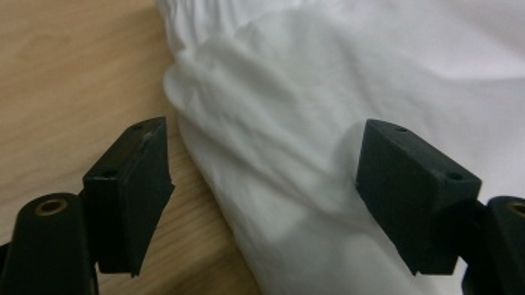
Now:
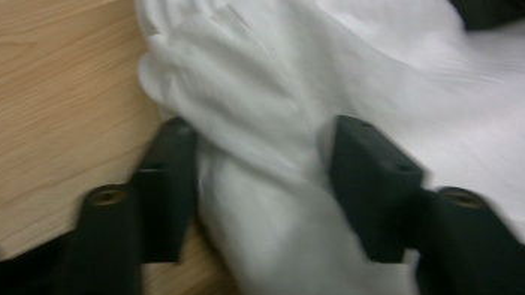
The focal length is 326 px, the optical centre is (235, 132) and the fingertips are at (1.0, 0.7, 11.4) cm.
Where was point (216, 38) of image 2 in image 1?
[237, 54]
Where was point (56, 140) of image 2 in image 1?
[92, 128]
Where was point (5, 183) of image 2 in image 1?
[47, 164]
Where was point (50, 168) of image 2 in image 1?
[88, 153]
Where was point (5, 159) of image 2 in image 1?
[46, 143]
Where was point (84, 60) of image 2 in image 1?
[116, 56]
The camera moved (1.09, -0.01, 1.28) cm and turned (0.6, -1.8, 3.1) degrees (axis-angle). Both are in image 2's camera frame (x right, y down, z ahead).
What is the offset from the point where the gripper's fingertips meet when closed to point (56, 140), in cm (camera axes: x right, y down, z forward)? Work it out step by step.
Same point in image 1: (92, 128)
Lens distortion: small
Without the rotation = (92, 128) rotated by (-0.6, 1.8, -3.1) degrees = (104, 139)
Disparity in x = 104 - 56 = 48 px
Pixels from centre = 104 - 235 = -131 px
Depth = (focal length · move right - pixels from centre · move ahead) / disparity = (326 · 1.09 - (-131) · 1.28) / 48 = (355.34 - (-167.68)) / 48 = 523.02 / 48 = 10.9 cm
Right of the camera = (x - centre x) · depth / focal length = (56 - 235) · 10.9 / 326 = -6.0 cm
Down from the camera = (y - centre y) · depth / focal length = (140 - 132) · 10.9 / 326 = 0.3 cm
From the fingertips = (right, down, depth) - fingertips = (-6.0, 0.3, 10.9) - (1.0, 0.7, 11.4) = (-7.0, -0.4, -0.5) cm
If I closed now, would that point be between the fingertips? no
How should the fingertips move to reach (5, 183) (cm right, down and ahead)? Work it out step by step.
Same point in image 1: (47, 164)
Lens distortion: small
Without the rotation = (47, 164) rotated by (-0.6, 1.8, -3.1) degrees = (62, 177)
Disparity in x = 62 - 5 = 57 px
Pixels from centre = 62 - 235 = -173 px
Depth = (focal length · move right - pixels from centre · move ahead) / disparity = (326 · 1.09 - (-173) · 1.28) / 57 = (355.34 - (-221.44)) / 57 = 576.78 / 57 = 10.1 cm
Right of the camera = (x - centre x) · depth / focal length = (5 - 235) · 10.1 / 326 = -7.1 cm
Down from the camera = (y - centre y) · depth / focal length = (183 - 132) · 10.1 / 326 = 1.6 cm
From the fingertips = (right, down, depth) - fingertips = (-7.1, 1.6, 10.1) - (1.0, 0.7, 11.4) = (-8.1, 0.9, -1.3) cm
If I closed now, would that point be between the fingertips? no
